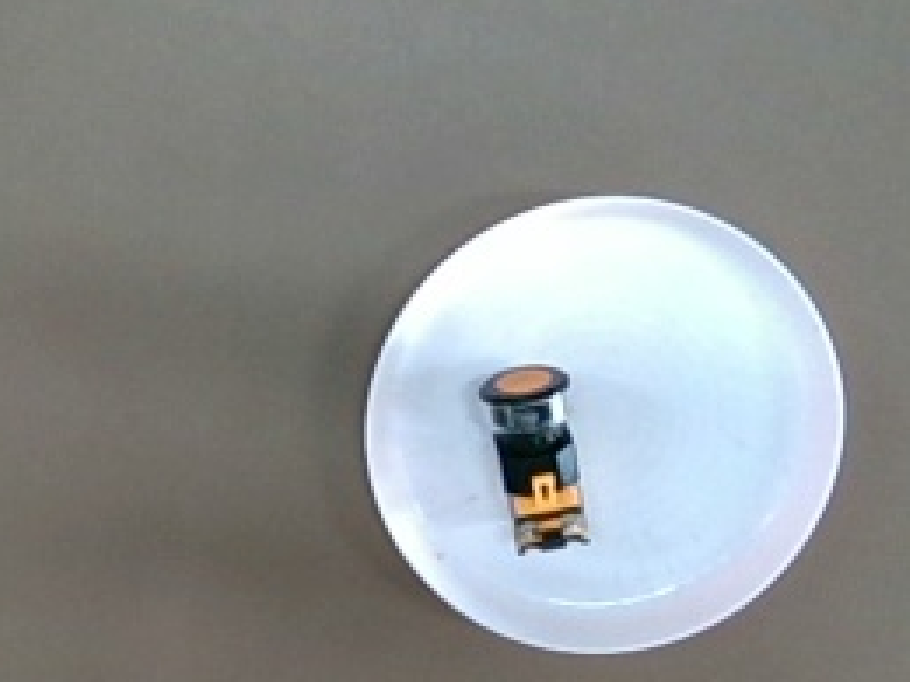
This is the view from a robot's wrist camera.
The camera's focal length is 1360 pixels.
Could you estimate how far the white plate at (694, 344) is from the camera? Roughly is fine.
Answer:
53 cm
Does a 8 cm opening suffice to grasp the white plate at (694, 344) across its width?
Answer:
Nope
